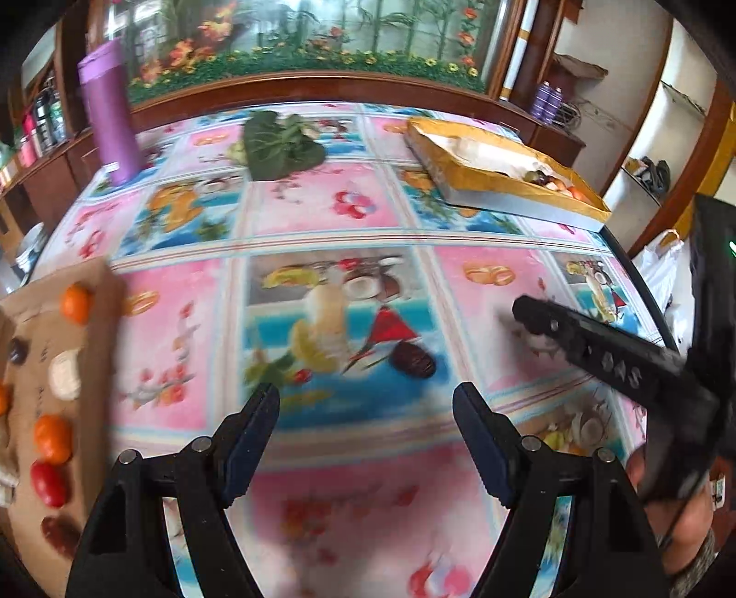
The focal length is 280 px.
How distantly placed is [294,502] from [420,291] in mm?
156

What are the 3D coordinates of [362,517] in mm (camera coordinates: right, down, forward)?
(-2, 103, 113)

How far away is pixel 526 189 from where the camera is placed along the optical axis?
0.799ft

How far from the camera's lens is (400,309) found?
0.19 m

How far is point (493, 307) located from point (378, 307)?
89mm

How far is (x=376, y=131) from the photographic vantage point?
0.36 m

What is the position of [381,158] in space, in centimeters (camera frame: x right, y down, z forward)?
(1.8, -18.6, 31.3)

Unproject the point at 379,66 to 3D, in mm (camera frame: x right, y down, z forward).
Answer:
(52, -1005, 847)

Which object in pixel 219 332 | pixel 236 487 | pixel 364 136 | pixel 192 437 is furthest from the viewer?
pixel 364 136

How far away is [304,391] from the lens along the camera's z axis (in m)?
0.15

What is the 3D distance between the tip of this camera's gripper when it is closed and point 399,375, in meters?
0.04

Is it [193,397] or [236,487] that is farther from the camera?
[193,397]

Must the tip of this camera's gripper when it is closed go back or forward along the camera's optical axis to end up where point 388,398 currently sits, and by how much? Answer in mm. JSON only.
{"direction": "forward", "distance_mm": 21}

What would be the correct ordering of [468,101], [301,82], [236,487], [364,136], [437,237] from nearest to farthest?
[236,487] < [437,237] < [364,136] < [301,82] < [468,101]

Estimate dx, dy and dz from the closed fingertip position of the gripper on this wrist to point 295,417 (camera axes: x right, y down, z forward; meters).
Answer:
(-0.038, 0.022, 0.009)

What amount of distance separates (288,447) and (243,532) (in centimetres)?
5.5

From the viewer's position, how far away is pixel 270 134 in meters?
0.24

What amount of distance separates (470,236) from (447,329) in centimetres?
10.9

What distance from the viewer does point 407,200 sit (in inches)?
10.33

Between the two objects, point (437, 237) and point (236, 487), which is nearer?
point (236, 487)

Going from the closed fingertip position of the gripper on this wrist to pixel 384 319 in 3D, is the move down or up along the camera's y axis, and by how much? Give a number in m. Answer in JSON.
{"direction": "up", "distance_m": 0.028}

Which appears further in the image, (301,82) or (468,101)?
(468,101)

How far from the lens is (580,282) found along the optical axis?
0.779 feet

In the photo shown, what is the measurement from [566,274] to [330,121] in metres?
0.38

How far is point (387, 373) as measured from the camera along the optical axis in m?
0.16

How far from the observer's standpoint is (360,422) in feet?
0.47

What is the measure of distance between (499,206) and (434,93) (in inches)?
42.01
